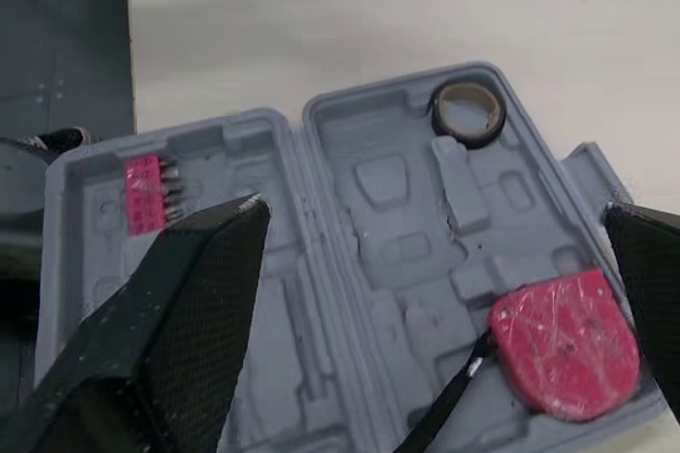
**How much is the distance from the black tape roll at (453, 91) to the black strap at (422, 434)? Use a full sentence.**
As the crow flies, the black tape roll at (453, 91) to the black strap at (422, 434) is 18.1cm.

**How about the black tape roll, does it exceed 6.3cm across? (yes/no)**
No.

